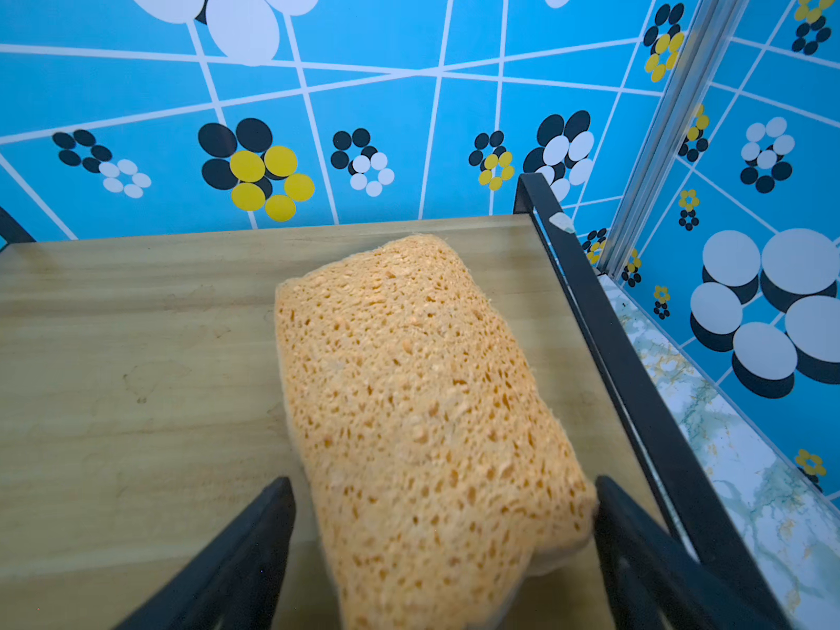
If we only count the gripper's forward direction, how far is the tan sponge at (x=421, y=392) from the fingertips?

Around 0.7 in.

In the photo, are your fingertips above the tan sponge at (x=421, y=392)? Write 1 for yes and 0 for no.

0.

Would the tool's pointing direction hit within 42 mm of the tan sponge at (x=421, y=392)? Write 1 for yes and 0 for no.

1

